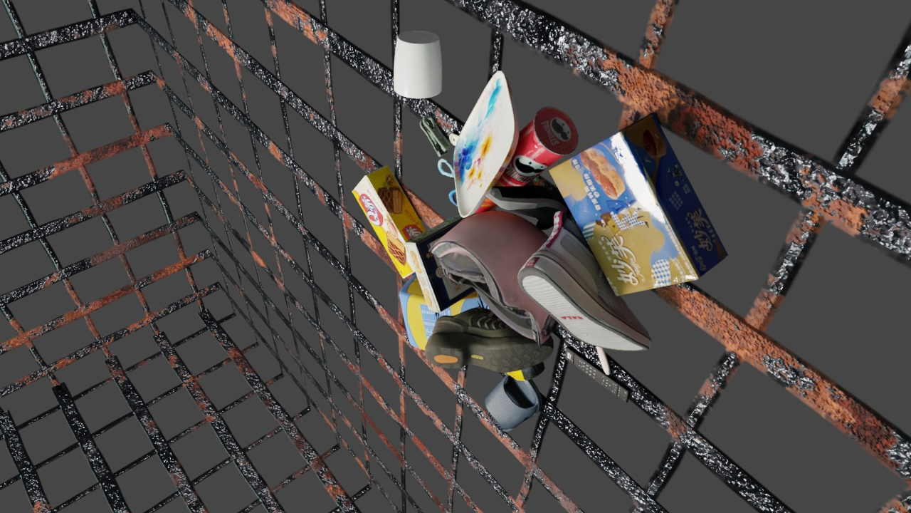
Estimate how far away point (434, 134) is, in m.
1.18
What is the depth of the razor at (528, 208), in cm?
96.3
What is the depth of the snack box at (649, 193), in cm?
85.6
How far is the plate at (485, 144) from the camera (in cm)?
98.8
